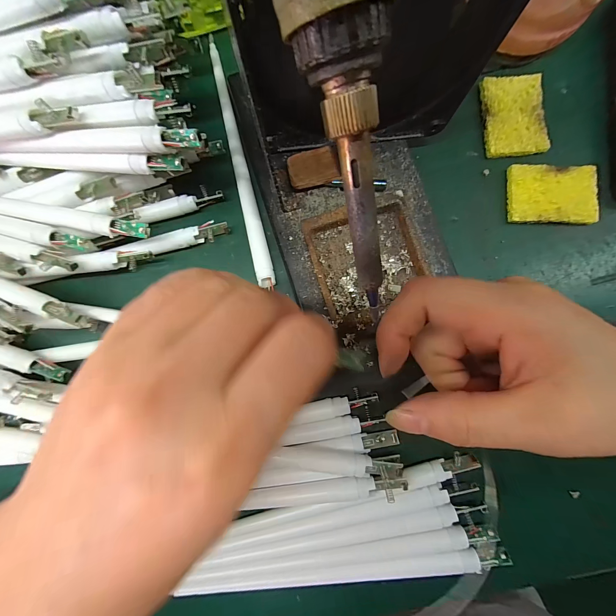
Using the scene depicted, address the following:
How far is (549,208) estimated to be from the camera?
18.5cm

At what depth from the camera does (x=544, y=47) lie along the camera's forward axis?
0.625 feet

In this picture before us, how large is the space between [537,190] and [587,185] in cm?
3.3

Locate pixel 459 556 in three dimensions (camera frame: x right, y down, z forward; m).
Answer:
(0.087, 0.142, 0.160)

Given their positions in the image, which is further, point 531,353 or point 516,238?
point 516,238

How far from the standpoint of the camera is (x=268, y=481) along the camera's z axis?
15.2cm

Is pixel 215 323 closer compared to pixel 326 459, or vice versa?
pixel 215 323

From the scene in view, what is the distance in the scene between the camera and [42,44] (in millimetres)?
132

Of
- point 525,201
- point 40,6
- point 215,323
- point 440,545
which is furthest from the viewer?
point 525,201

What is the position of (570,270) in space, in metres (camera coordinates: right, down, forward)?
(0.175, -0.025, 0.186)

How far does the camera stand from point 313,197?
0.182m

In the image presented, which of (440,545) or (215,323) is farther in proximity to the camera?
(440,545)

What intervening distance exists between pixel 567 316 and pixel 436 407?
58 millimetres

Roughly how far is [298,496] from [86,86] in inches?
9.54

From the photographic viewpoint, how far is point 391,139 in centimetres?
18.5

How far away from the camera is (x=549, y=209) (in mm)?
185

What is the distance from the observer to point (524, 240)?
189 millimetres

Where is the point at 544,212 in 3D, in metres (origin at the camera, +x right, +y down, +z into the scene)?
(0.156, -0.063, 0.184)

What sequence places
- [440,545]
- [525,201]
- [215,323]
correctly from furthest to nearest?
[525,201] → [440,545] → [215,323]

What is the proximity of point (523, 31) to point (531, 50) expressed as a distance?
1.7 centimetres

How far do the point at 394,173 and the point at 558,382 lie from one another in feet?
0.476

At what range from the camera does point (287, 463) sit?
0.521ft

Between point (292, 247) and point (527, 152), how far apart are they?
0.572 ft
